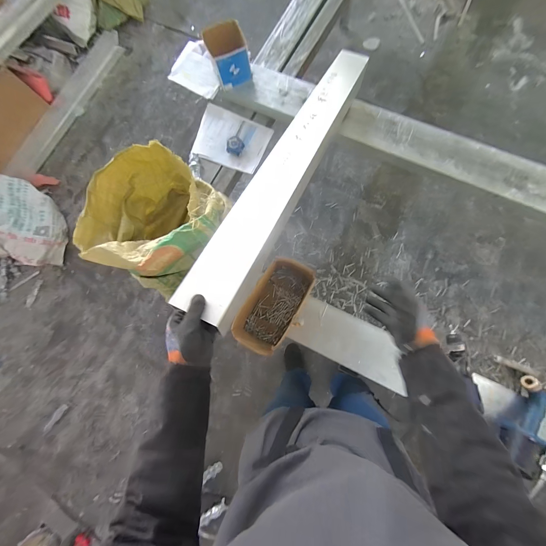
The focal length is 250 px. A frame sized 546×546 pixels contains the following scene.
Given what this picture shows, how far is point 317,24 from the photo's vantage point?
40.28 inches

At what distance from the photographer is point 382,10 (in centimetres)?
167.2

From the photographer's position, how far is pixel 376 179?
1.48 meters

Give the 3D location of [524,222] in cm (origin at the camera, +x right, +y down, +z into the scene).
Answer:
(134.3, -26.8, 133.7)

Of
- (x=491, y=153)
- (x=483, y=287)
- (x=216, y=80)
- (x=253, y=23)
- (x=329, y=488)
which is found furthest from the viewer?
(x=253, y=23)

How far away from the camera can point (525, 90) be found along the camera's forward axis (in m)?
1.49

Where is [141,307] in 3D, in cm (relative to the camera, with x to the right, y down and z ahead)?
(-78.7, 21.1, 149.9)

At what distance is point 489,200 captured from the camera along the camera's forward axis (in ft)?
4.61

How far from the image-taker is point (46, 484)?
1352mm

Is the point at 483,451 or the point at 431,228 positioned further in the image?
the point at 431,228

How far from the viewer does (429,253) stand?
54.79 inches

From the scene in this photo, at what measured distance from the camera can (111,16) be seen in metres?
1.73

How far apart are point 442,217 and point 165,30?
2.34 meters

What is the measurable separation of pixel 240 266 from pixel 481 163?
2.925ft

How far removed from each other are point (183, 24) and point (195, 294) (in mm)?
2358

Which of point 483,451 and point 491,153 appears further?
point 491,153

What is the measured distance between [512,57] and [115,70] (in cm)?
258.1

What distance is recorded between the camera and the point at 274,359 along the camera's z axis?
1.40 m

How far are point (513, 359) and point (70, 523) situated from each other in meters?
2.46

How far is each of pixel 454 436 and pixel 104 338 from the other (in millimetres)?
1671

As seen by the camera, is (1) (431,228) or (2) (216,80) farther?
(1) (431,228)

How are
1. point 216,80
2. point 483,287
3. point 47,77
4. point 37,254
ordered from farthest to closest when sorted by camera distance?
point 47,77 → point 37,254 → point 483,287 → point 216,80

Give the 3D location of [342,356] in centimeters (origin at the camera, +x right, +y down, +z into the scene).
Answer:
(20.9, 25.5, 75.9)
